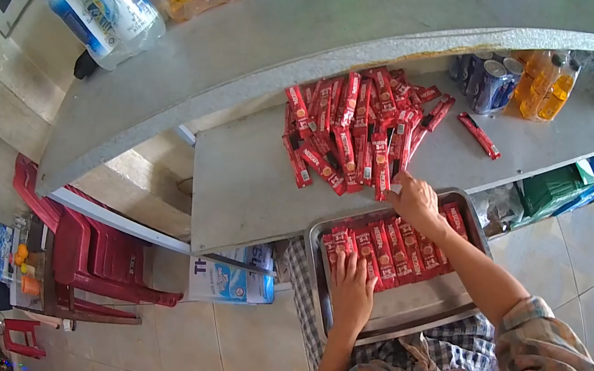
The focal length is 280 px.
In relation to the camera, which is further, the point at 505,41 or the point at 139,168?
the point at 139,168

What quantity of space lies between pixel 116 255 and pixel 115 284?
0.361ft

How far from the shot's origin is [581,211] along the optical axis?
30.16 inches

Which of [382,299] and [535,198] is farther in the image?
[535,198]

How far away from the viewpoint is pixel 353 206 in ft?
1.81

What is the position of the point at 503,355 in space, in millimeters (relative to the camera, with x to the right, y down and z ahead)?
(265, 230, 238)

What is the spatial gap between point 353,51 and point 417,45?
52 millimetres

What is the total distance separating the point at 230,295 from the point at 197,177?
444 millimetres

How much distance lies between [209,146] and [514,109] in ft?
2.70

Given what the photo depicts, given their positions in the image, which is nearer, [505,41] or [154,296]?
[505,41]

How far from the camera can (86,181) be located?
0.69 meters

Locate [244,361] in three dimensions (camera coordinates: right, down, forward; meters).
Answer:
(-0.248, 0.737, 0.985)

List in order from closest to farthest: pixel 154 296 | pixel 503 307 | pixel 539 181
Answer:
pixel 503 307 → pixel 539 181 → pixel 154 296

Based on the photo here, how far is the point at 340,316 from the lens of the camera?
42.6 cm

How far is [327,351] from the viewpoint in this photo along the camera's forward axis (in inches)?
15.57

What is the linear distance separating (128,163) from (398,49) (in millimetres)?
825

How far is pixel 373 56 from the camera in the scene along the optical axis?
19.2 centimetres

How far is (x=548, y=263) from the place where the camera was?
0.77 meters

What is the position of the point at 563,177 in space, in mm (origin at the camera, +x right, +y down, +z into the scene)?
(844, -34, 577)

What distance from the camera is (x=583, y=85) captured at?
46.6cm

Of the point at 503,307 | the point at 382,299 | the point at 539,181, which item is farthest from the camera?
the point at 539,181

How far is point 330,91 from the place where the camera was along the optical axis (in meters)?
0.60

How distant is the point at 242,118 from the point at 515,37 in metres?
0.67
